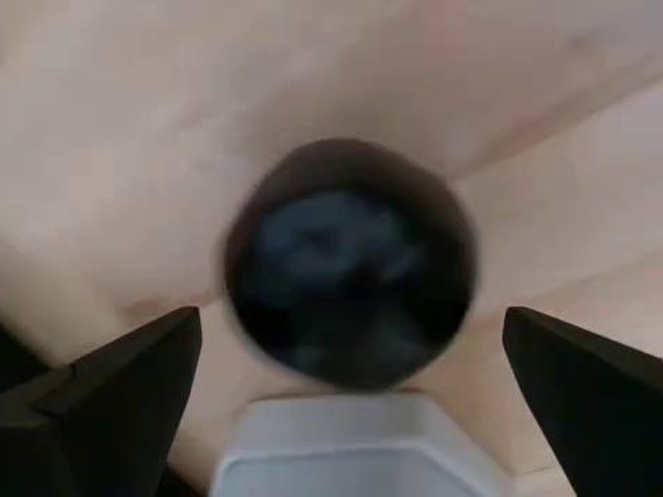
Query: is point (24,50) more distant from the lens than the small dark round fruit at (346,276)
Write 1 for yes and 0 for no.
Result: 1
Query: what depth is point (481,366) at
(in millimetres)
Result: 161 millimetres
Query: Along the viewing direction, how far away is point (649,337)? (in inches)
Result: 5.8 inches
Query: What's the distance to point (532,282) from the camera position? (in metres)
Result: 0.141 metres
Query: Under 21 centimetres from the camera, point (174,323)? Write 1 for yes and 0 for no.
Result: 1
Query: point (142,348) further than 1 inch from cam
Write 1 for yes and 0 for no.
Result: 1
